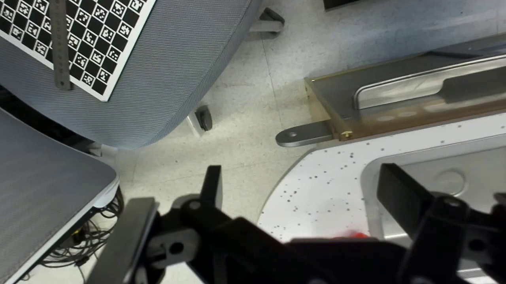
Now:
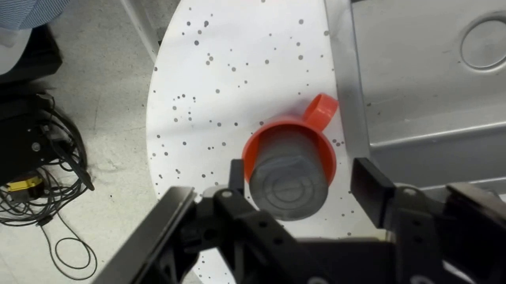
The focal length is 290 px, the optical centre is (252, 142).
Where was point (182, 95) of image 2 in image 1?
[279, 223]
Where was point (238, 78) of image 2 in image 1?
[313, 215]
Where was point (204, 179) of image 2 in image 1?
hidden
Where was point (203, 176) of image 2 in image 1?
hidden
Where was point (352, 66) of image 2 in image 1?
[380, 216]
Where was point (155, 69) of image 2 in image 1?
[264, 210]
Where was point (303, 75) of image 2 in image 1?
[351, 215]
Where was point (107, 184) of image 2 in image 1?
hidden
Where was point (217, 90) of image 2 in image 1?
[300, 221]
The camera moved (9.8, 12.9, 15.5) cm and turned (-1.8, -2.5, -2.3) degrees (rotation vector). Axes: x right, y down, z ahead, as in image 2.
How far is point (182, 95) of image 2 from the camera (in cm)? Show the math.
Match in image 1: (279, 223)
Lens distortion: small
Without the rotation = (279, 223) rotated by (1.8, 2.5, 2.3) degrees = (288, 215)
Shift in y = 215 - 95 = 120 px
Pixels from centre = 215 - 142 = 73 px
Depth = (focal length * move down - pixels from centre * move ahead) / shift = (290 * 12.9 - 73 * 15.5) / 120 = (3741 - 1131.5) / 120 = 2609.5 / 120 = 21.7 cm
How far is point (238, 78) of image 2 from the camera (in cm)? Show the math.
Match in image 1: (313, 215)
Lens distortion: small
Without the rotation = (313, 215) rotated by (1.8, 2.5, 2.3) degrees = (323, 209)
Shift in y = 209 - 78 = 131 px
Pixels from centre = 209 - 142 = 67 px
Depth = (focal length * move down - pixels from centre * move ahead) / shift = (290 * 12.9 - 67 * 15.5) / 131 = (3741 - 1038.5) / 131 = 2702.5 / 131 = 20.6 cm
